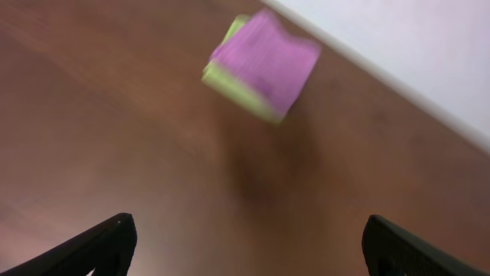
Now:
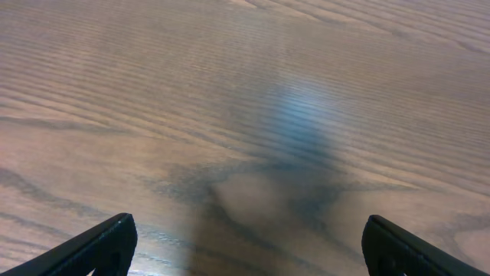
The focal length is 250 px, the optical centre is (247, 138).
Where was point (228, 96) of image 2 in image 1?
[175, 246]
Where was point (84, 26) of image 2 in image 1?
[95, 149]
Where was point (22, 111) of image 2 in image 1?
[29, 217]
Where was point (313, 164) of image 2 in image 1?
out of view
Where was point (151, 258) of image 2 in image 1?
out of view
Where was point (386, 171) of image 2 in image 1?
out of view
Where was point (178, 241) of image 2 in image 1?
out of view
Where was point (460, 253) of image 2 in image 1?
out of view
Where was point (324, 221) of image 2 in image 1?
out of view
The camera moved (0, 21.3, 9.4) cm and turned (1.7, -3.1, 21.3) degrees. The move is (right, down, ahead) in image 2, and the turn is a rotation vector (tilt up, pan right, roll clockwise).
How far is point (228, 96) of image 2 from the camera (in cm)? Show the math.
Same point in image 1: (175, 246)
Lens distortion: small
Corrected for the turn = (175, 246) rotated by (-1.7, 3.1, -21.3) degrees = (234, 270)
Disparity in y = 270 - 96 = 174 px
Pixels from centre = 270 - 138 = 132 px
Depth = (focal length * move down - pixels from centre * move ahead) / disparity = (250 * 21.3 - 132 * 9.4) / 174 = (5325 - 1240.8) / 174 = 4084.2 / 174 = 23.5 cm
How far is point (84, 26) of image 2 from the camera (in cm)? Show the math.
Same point in image 1: (95, 149)
Lens distortion: small
Corrected for the turn = (95, 149) rotated by (-1.7, 3.1, -21.3) degrees = (127, 207)
Disparity in y = 207 - 26 = 181 px
Pixels from centre = 207 - 138 = 69 px
Depth = (focal length * move down - pixels from centre * move ahead) / disparity = (250 * 21.3 - 69 * 9.4) / 181 = (5325 - 648.6) / 181 = 4676.4 / 181 = 25.8 cm
